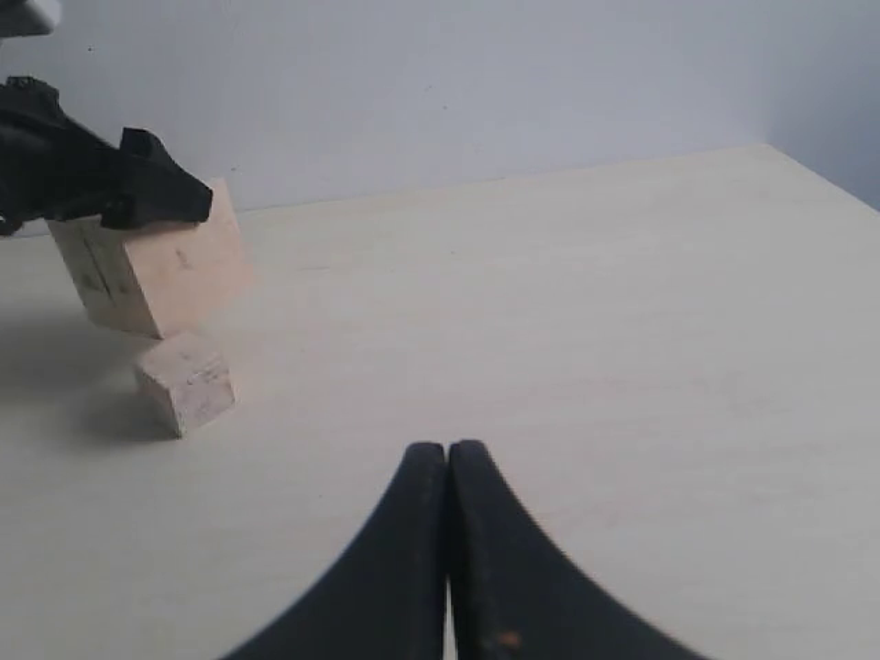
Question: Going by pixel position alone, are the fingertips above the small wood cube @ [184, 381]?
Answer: No.

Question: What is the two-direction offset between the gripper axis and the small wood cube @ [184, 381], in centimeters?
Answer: It's 14.0 centimeters left and 10.0 centimeters down in the gripper's frame.

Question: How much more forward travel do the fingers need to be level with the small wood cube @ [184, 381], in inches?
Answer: Close to 9.5 inches.

